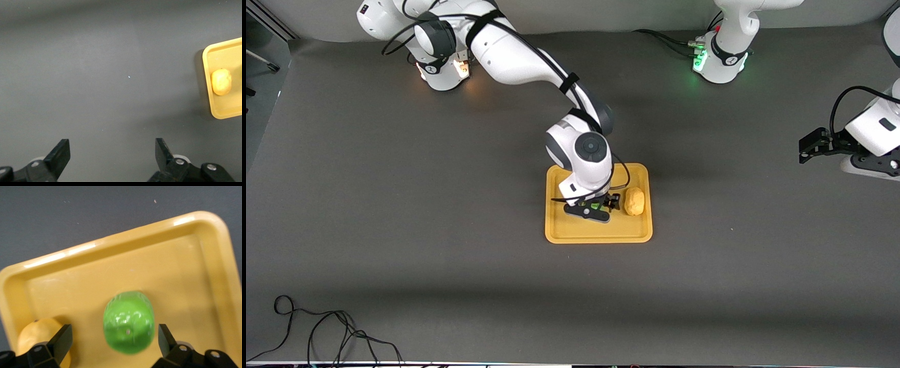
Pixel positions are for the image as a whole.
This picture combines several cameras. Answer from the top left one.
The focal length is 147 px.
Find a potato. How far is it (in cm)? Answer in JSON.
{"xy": [221, 81], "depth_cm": 47.8}
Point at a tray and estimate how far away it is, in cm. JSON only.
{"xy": [209, 65], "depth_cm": 51.5}
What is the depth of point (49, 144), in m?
0.570
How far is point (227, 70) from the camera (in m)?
0.481
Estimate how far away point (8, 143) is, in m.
0.572
